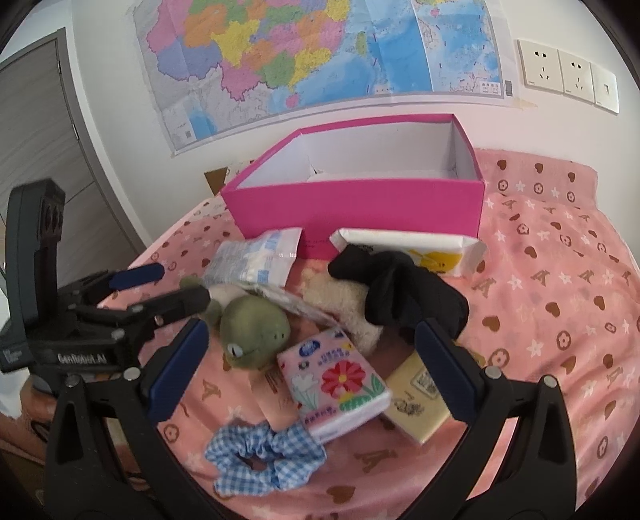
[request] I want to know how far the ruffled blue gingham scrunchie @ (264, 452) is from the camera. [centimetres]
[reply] 12.2
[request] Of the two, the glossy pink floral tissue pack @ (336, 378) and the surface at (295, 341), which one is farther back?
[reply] surface at (295, 341)
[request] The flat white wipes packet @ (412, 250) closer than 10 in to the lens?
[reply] yes
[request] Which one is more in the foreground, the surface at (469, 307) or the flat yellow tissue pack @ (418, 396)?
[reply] flat yellow tissue pack @ (418, 396)
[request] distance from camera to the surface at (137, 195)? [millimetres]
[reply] 1054
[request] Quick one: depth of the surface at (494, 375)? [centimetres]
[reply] 5.7
